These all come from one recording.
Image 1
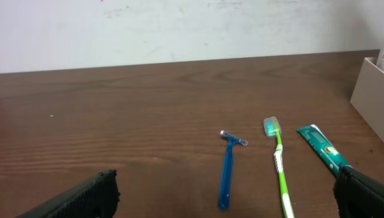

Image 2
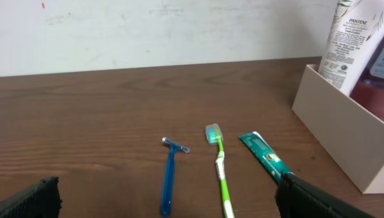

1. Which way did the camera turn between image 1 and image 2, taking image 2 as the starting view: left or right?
left
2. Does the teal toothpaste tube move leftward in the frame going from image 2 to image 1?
no
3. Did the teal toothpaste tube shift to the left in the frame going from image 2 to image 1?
no
